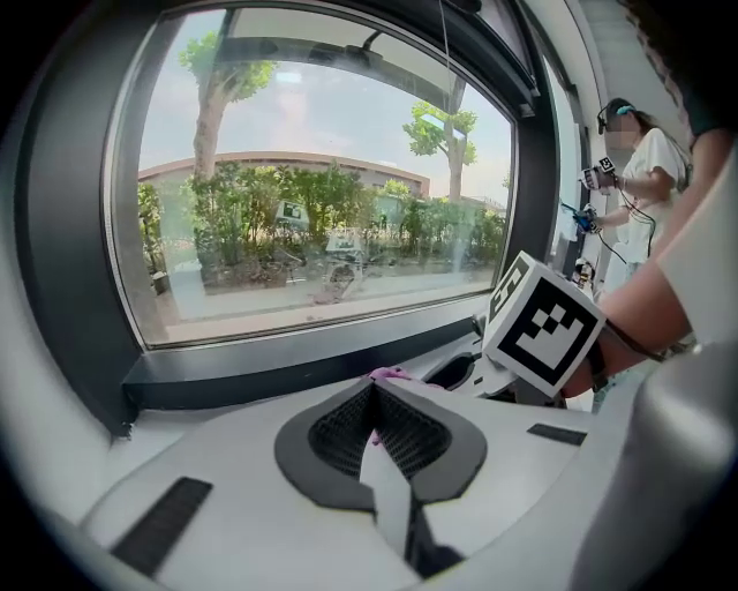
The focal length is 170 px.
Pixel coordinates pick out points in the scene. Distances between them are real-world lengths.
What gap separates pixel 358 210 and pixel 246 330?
0.26m

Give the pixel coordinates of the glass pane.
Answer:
(323, 173)

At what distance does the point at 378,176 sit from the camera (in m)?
0.25

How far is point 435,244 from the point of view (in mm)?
346

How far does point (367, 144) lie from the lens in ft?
0.73

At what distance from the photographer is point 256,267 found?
0.23 meters

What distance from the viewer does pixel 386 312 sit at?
0.32 meters

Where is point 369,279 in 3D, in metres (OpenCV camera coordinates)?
(0.002, -0.028, 0.311)

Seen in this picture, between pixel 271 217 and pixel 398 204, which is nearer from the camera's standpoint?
pixel 271 217

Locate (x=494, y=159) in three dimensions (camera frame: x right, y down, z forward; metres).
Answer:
(0.332, -0.359, 0.330)

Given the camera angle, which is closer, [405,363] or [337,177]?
[337,177]

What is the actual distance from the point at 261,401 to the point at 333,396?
0.574 ft

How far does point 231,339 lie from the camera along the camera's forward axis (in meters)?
0.21

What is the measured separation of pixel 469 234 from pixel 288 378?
18.37 inches

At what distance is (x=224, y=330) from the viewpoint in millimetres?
218

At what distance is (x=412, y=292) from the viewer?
1.191 ft

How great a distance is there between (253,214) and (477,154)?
488mm

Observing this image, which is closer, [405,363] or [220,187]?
[220,187]

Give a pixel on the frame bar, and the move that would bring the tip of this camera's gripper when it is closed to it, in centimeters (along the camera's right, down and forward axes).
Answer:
[301, 371], offset (-9.0, 4.0, 8.6)
